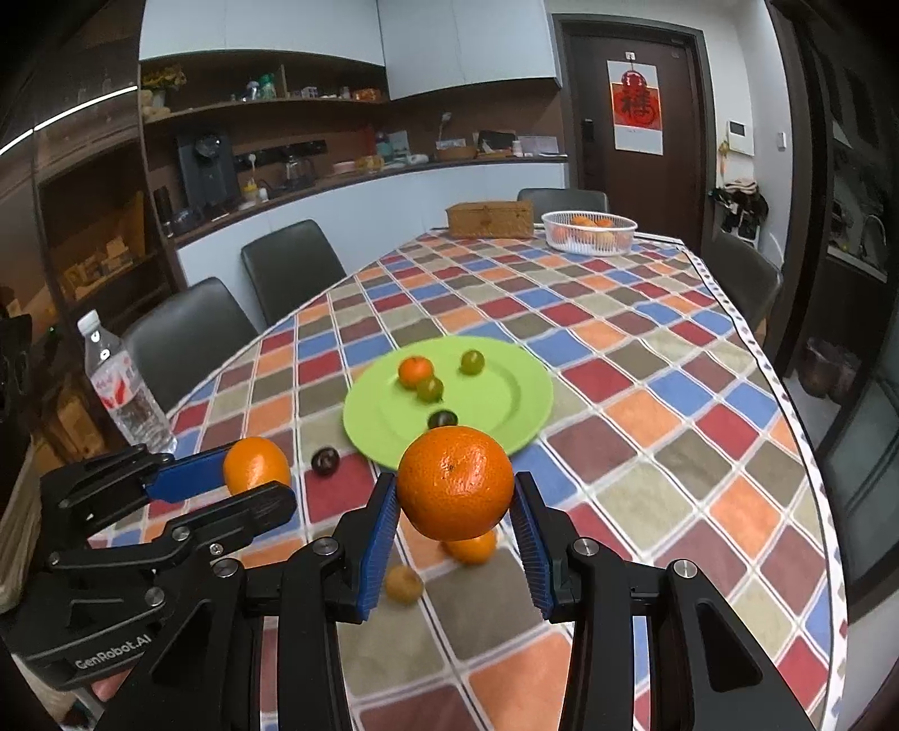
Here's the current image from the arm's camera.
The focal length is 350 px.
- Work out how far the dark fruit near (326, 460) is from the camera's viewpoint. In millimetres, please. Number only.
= 300
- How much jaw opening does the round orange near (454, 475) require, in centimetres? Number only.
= 3.7
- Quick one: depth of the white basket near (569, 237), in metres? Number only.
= 0.771
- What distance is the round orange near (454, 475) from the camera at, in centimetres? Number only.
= 10.3
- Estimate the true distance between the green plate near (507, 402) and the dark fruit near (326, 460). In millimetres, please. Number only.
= 189
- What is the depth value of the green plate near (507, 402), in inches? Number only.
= 14.0
